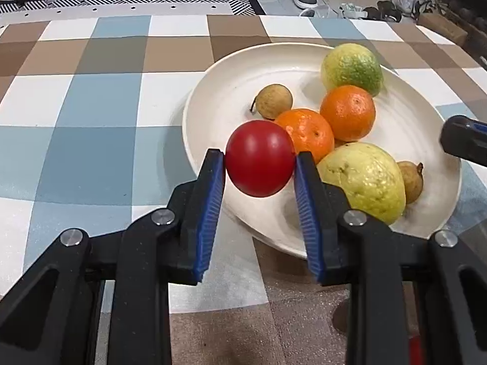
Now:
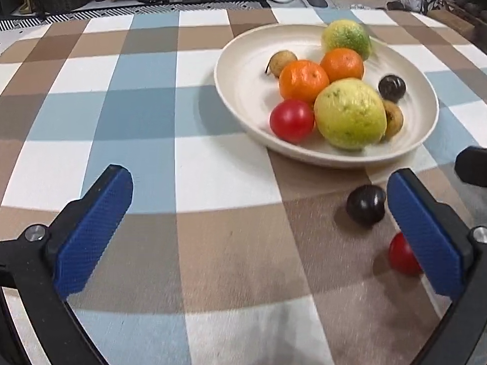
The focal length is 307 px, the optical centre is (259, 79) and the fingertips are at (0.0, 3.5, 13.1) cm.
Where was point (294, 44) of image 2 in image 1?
[288, 69]
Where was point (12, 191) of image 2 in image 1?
out of view
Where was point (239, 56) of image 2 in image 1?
[218, 87]
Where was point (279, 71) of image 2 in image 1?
[269, 116]
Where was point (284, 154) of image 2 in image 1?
[272, 250]
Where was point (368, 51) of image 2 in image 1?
[379, 86]
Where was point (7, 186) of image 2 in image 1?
out of view
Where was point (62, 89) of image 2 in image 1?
[5, 120]
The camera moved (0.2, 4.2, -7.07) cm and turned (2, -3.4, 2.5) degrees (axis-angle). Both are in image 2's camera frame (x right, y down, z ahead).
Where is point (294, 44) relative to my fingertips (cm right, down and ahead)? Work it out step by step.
Same point in image 1: (288, 69)
Lens distortion: small
Without the rotation = (288, 69) rotated by (-2, 3.4, -2.5) degrees = (306, 78)
Disparity in y = 78 - 44 = 34 px
Pixels from centre = 78 - 79 = -1 px
Depth = (focal length * move down - pixels from centre * move ahead) / disparity = (307 * 4.2 - (-1) * (-7.07)) / 34 = (1289.4 - 7.07) / 34 = 1282.33 / 34 = 37.7 cm
Right of the camera: about 4.4 cm
Down from the camera: about -4.5 cm
Offset = (right, down, depth) - fingertips = (4.4, -4.5, 37.7) - (0.0, 3.5, 13.1) = (4.4, -8.0, 24.6) cm
Between the fingers? no
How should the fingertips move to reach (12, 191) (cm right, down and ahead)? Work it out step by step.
Same point in image 1: out of view, so can't triangulate
Depth: about 17.1 cm
Right of the camera: about -19.6 cm
Down from the camera: about 8.8 cm
Offset = (right, down, depth) - fingertips = (-19.6, 8.8, 17.1) - (0.0, 3.5, 13.1) = (-19.6, 5.3, 4.0) cm
Between the fingers? no
